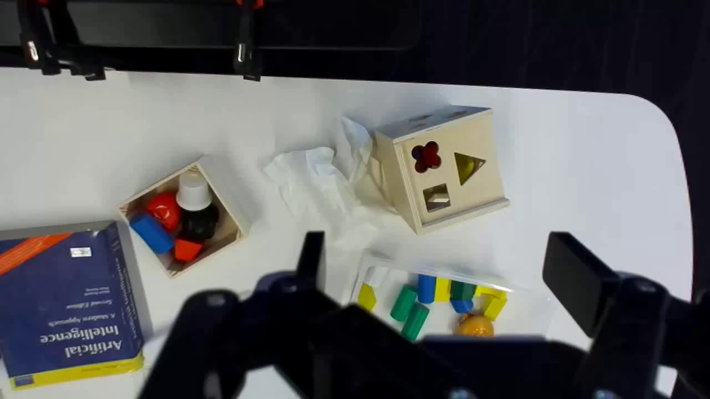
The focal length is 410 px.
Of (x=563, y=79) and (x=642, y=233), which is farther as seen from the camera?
(x=563, y=79)

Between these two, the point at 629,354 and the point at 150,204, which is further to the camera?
the point at 150,204

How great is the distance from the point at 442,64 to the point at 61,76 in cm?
109.7

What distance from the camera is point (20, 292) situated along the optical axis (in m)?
0.599

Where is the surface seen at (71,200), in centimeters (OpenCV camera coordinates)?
(-43.1, 0.0, 61.5)

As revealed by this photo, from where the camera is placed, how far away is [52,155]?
597 mm

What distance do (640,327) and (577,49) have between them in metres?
1.611

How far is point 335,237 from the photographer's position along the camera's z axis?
692 mm

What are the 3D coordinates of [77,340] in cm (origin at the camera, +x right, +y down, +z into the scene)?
(-43.3, 21.7, 63.2)

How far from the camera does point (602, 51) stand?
1439 mm

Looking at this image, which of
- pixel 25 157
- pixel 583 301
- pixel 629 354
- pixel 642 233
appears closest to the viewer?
pixel 629 354

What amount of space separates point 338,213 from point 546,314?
18.78 inches

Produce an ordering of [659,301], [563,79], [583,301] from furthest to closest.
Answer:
[563,79] > [583,301] > [659,301]

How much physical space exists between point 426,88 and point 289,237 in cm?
33.4

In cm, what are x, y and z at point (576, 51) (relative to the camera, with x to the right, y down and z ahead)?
(76.7, -52.6, 142.6)

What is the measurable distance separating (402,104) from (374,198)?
0.527 feet

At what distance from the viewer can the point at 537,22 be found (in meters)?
1.389

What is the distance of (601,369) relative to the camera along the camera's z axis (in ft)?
0.248

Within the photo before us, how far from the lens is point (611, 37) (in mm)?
1433

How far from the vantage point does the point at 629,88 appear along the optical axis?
4.852ft

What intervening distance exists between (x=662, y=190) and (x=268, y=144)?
741 mm

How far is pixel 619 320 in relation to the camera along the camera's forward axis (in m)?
0.093

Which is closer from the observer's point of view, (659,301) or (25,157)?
(659,301)
